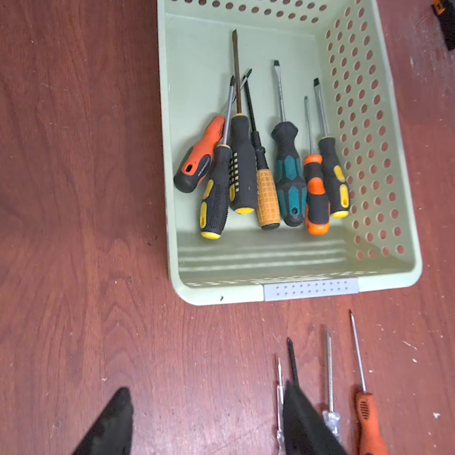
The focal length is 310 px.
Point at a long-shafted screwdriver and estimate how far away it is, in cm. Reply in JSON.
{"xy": [334, 176], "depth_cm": 33.2}
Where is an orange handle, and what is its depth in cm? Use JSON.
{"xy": [365, 401], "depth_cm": 30.0}
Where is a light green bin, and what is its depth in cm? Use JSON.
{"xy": [309, 24], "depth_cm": 37.4}
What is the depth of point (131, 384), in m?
0.266
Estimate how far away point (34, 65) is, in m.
0.298
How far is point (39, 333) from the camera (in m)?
0.257
